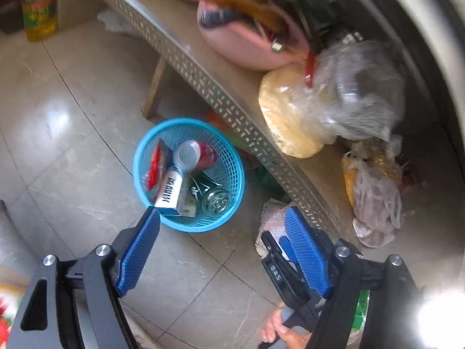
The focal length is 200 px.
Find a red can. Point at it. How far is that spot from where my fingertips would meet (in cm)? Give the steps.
Where the fingertips would meet: pixel (220, 212), depth ≈ 13.1 cm
Red can: pixel (193, 155), depth ≈ 43.7 cm
Forward = object depth − fingertip depth = 43.7 − 13.1 = 30.6 cm
Right of the fingertips ≈ -5.9 cm
Down from the fingertips ≈ -4.4 cm
Distance = √(forward² + right² + down²) = √(30.6² + (-5.9)² + (-4.4)²) = 31.5 cm
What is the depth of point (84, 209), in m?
0.460
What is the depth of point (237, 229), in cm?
66.4
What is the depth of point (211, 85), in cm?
34.7
